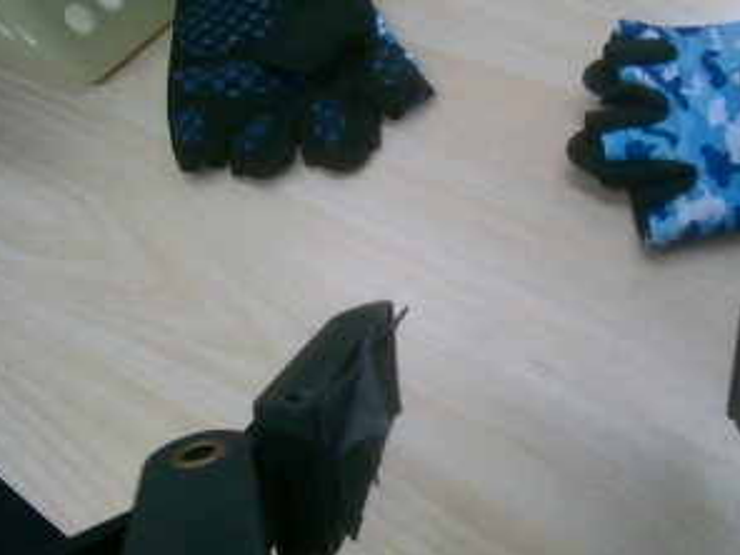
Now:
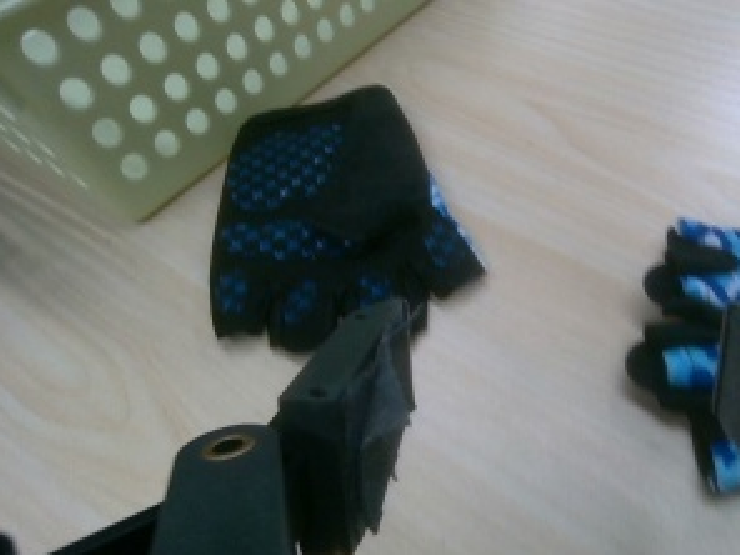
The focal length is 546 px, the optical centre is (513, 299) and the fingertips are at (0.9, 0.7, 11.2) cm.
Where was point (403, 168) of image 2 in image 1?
[347, 3]
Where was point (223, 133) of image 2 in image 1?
out of view
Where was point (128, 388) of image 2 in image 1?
[103, 223]
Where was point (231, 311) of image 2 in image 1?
[190, 142]
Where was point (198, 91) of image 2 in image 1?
out of view
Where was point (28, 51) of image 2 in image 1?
out of view
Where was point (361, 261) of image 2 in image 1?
[313, 92]
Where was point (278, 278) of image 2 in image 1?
[234, 112]
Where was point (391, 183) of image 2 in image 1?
[336, 16]
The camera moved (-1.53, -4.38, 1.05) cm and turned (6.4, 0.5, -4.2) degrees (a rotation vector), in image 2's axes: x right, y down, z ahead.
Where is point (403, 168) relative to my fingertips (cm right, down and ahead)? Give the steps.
Match in image 1: (347, 3)
Lens distortion: small
Corrected for the turn = (347, 3) rotated by (-6.4, -0.5, 4.2) degrees = (370, 66)
Disparity in y = 66 - 168 = -102 px
Pixels from centre = 66 - 299 = -233 px
Depth = (focal length * move down - pixels from centre * move ahead) / disparity = (546 * (-4.38) - (-233) * 1.05) / (-102) = (-2391.48 - (-244.65)) / (-102) = -2146.83 / (-102) = 21.0 cm
Right of the camera = (x - centre x) * depth / focal length = (403 - 513) * 21.0 / 546 = -4.2 cm
Down from the camera = (y - centre y) * depth / focal length = (168 - 299) * 21.0 / 546 = -5.0 cm
Offset = (right, down, depth) - fingertips = (-4.2, -5.0, 21.0) - (0.9, 0.7, 11.2) = (-5.1, -5.7, 9.8) cm
If I closed now, would that point be between the fingertips? no
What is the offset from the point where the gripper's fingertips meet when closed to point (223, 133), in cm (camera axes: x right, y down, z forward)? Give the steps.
Match in image 1: out of view, so can't triangulate
Depth by eye ~ 22.6 cm
Right of the camera = (x - centre x) * depth / focal length = (223 - 513) * 22.6 / 546 = -12.0 cm
Down from the camera = (y - centre y) * depth / focal length = (133 - 299) * 22.6 / 546 = -6.9 cm
Offset = (right, down, depth) - fingertips = (-12.0, -6.9, 22.6) - (0.9, 0.7, 11.2) = (-12.9, -7.6, 11.4) cm
If I closed now, would that point be between the fingertips? no
